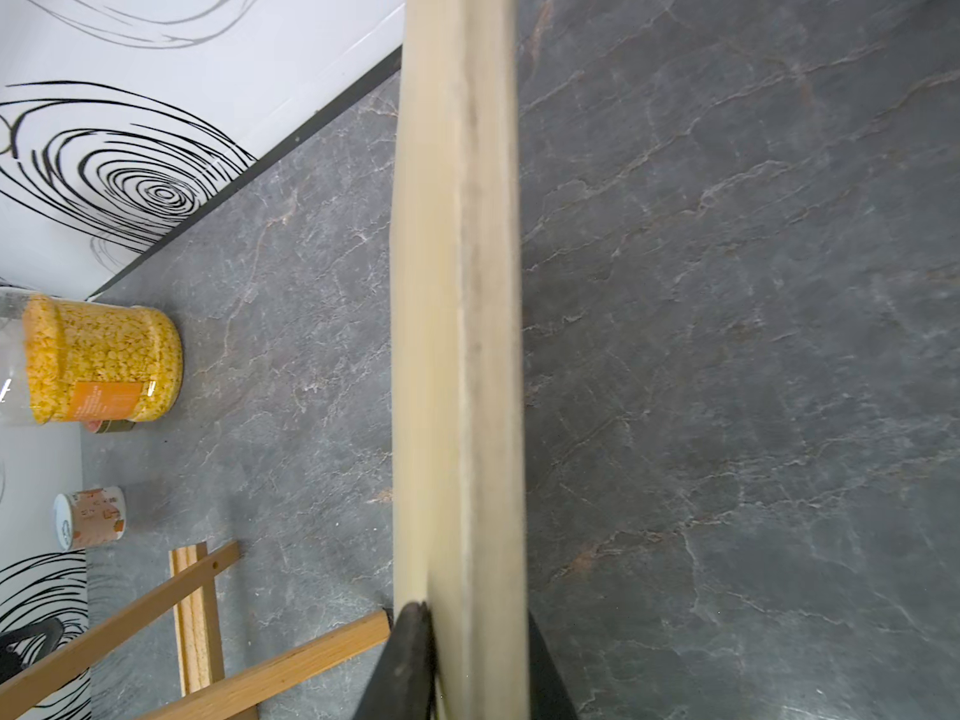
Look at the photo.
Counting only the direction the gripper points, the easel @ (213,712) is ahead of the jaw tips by 3.8 inches.
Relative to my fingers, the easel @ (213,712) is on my left.
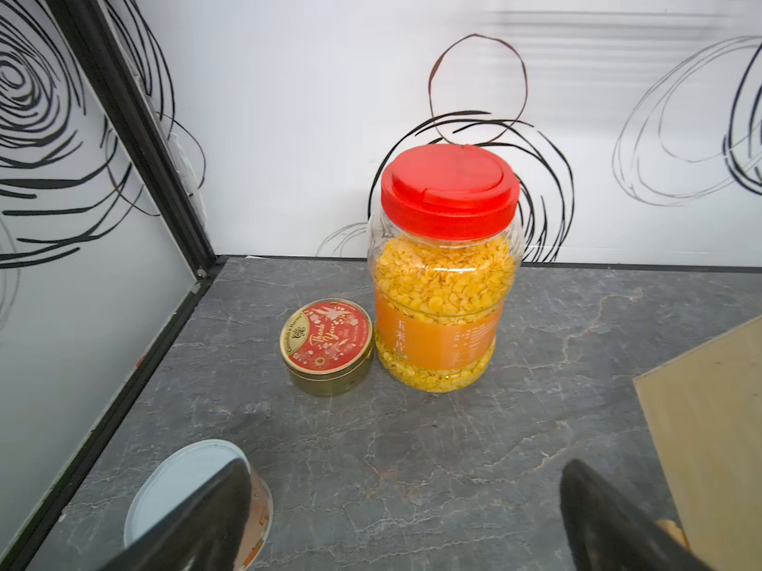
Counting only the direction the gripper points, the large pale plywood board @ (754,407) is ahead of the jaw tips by 3.6 inches.
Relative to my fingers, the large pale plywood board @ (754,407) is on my right.
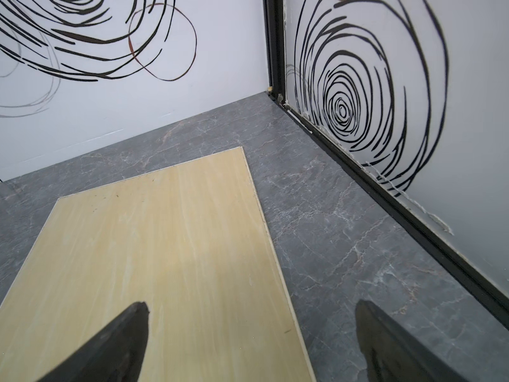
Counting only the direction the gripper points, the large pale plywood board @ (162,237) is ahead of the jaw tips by 5.6 inches.
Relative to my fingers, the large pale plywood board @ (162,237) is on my left.
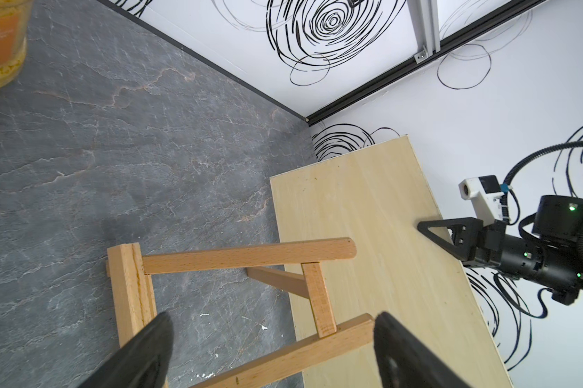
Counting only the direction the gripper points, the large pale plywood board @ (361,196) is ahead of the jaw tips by 13.7 inches.
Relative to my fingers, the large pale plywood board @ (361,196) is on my right.
